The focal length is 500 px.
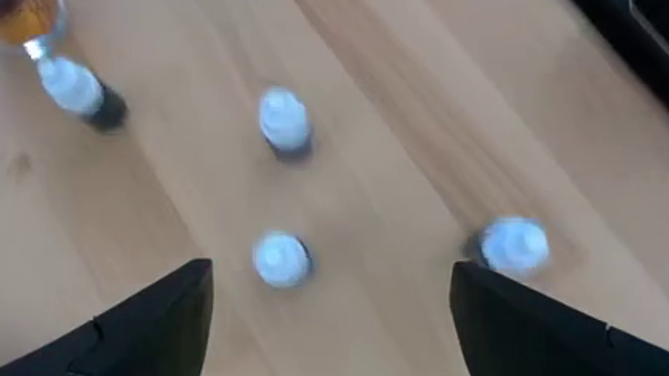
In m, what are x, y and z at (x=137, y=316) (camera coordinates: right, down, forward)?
(-0.030, 0.019, 0.073)

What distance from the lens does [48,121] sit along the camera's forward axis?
0.220 m

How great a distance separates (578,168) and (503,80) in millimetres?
47

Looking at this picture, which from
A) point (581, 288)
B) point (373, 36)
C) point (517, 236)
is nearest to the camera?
point (517, 236)

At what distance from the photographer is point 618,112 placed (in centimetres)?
21.5

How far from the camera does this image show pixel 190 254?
0.680 feet

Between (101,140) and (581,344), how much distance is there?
206mm

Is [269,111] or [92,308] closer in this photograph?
[269,111]

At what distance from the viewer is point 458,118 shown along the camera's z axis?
21.6 centimetres

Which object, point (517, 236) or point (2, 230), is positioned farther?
point (2, 230)

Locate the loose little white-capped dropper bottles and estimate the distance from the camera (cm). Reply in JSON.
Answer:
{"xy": [280, 260], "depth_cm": 16.3}

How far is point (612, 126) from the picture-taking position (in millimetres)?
214

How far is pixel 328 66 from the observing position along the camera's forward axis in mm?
222

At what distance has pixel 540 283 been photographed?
7.96 inches

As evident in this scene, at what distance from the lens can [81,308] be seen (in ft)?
0.668

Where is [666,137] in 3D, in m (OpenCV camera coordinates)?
(0.131, -0.020, 0.213)

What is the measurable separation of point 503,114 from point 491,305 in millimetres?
141

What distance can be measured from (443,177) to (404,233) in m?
0.028
